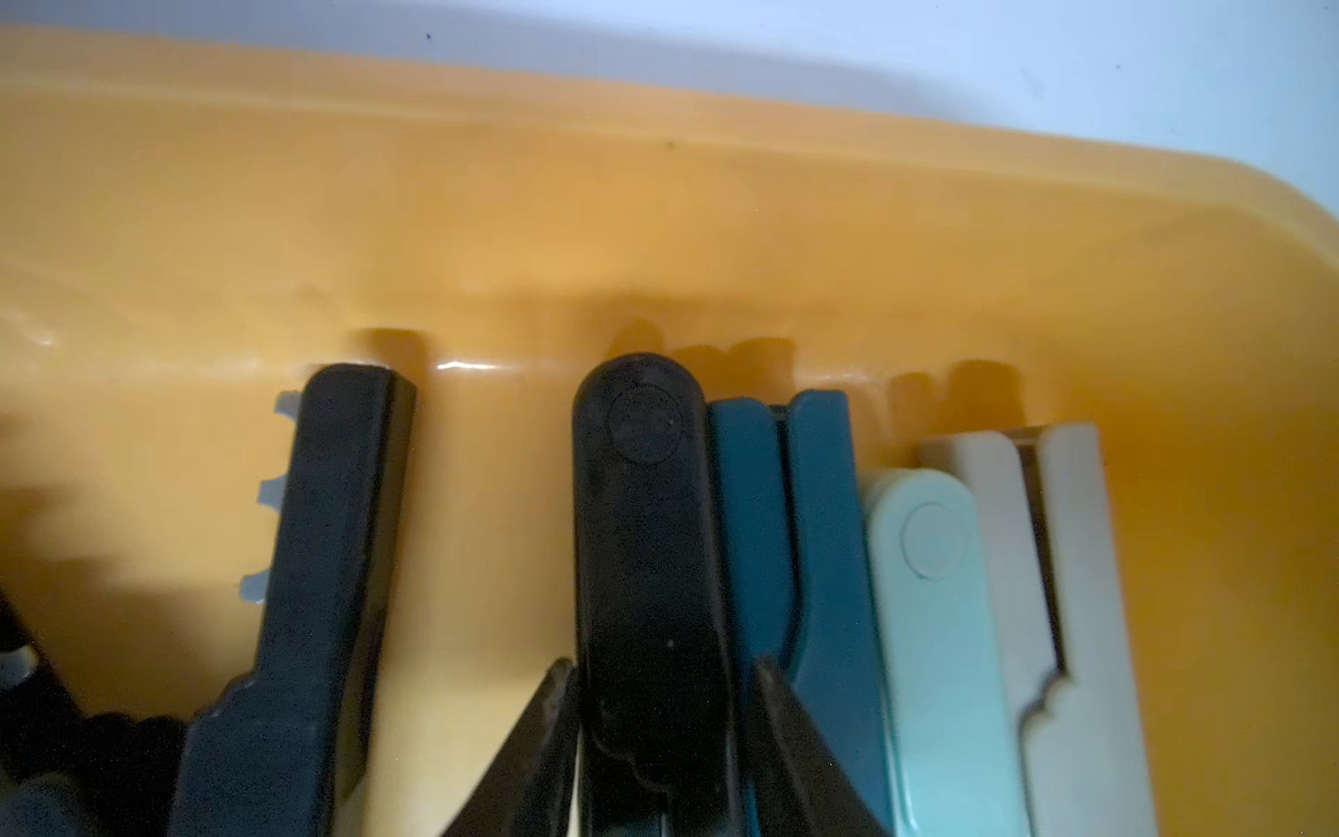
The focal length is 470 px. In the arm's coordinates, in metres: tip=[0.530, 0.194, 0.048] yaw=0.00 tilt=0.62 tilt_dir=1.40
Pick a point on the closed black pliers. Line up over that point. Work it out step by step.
Closed black pliers: pixel (644, 544)
Going straight down, the gripper lands at: (669, 681)
Error right in the image ≈ -0.006 m
Error up in the image ≈ 0.026 m
Image right, in the arm's axes = (cos(yaw), sin(yaw)) = (cos(0.00), sin(0.00)) = (1.000, 0.000)
Image up, in the arm's axes = (-sin(yaw), cos(yaw)) = (0.000, 1.000)
Move = error right × image right + error up × image up = -0.006 × (1.000, 0.000) + 0.026 × (0.000, 1.000) = (-0.006, 0.026) m
New position = tip + move = (0.530, 0.194) + (-0.006, 0.026) = (0.524, 0.220) m
Length of the move = √((-0.006)² + 0.026²) = 0.027 m
Lined up to begin with (within 0.02 m)? 0.027 ≥ 0.02, so no
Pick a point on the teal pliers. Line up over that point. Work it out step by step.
Teal pliers: pixel (791, 522)
Going straight down, the gripper lands at: (669, 681)
Error right in the image ≈ 0.028 m
Error up in the image ≈ 0.030 m
Image right, in the arm's axes = (cos(yaw), sin(yaw)) = (cos(0.00), sin(0.00)) = (1.000, 0.000)
Image up, in the arm's axes = (-sin(yaw), cos(yaw)) = (0.000, 1.000)
Move = error right × image right + error up × image up = 0.028 × (1.000, 0.000) + 0.030 × (0.000, 1.000) = (0.028, 0.030) m
New position = tip + move = (0.530, 0.194) + (0.028, 0.030) = (0.558, 0.224) m
Length of the move = √(0.028² + 0.030²) = 0.041 m
Lined up to begin with (within 0.02 m)? 0.041 ≥ 0.02, so no
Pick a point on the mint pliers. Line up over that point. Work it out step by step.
Mint pliers: pixel (935, 616)
Going straight down, the gripper lands at: (669, 681)
Error right in the image ≈ 0.062 m
Error up in the image ≈ 0.010 m
Image right, in the arm's axes = (cos(yaw), sin(yaw)) = (cos(0.00), sin(0.00)) = (1.000, 0.000)
Image up, in the arm's axes = (-sin(yaw), cos(yaw)) = (0.000, 1.000)
Move = error right × image right + error up × image up = 0.062 × (1.000, 0.000) + 0.010 × (0.000, 1.000) = (0.062, 0.010) m
New position = tip + move = (0.530, 0.194) + (0.062, 0.010) = (0.592, 0.204) m
Length of the move = √(0.062² + 0.010²) = 0.063 m
Lined up to begin with (within 0.02 m)? 0.063 ≥ 0.02, so no
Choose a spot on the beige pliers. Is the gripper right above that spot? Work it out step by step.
Beige pliers: pixel (1065, 549)
Going straight down, the gripper lands at: (669, 681)
Error right in the image ≈ 0.099 m
Error up in the image ≈ 0.023 m
Image right, in the arm's axes = (cos(yaw), sin(yaw)) = (cos(0.00), sin(0.00)) = (1.000, 0.000)
Image up, in the arm's axes = (-sin(yaw), cos(yaw)) = (0.000, 1.000)
Move = error right × image right + error up × image up = 0.099 × (1.000, 0.000) + 0.023 × (0.000, 1.000) = (0.099, 0.023) m
New position = tip + move = (0.530, 0.194) + (0.099, 0.023) = (0.629, 0.217) m
Length of the move = √(0.099² + 0.023²) = 0.102 m
Lined up (within 0.02 m)? 0.102 ≥ 0.02, so no
